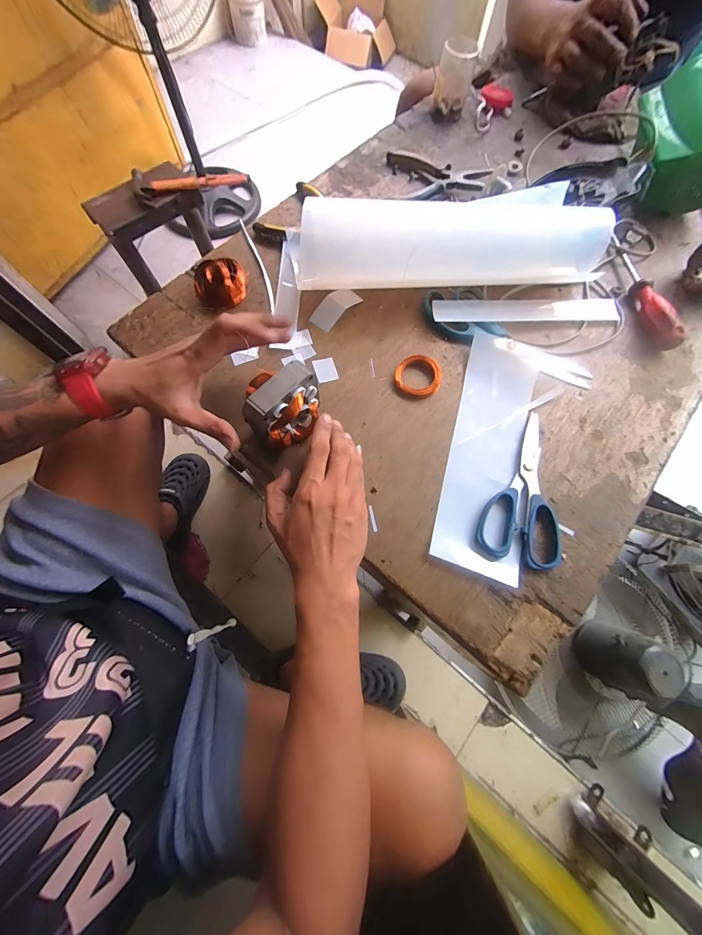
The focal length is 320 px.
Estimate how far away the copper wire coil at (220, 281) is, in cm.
42.5
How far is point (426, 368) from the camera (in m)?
0.394
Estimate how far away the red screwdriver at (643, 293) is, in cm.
44.5
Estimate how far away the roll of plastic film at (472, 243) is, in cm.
40.7
